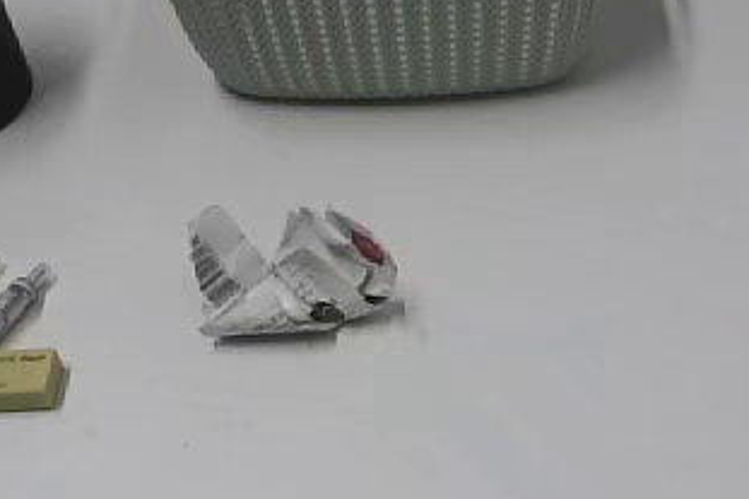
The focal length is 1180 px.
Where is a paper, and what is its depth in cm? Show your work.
Position in the image: (331, 276)
Edges: (293, 213), (293, 333)
Size in pixels = 333 - 213 = 120 px
Physical size ≈ 4.7 cm
Depth = focal length × physical size / size in pixels = 1180 × 4.7 / 120 = 46.2 cm
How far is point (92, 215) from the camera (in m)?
0.48
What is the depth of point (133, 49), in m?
0.55
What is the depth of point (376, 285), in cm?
43.3
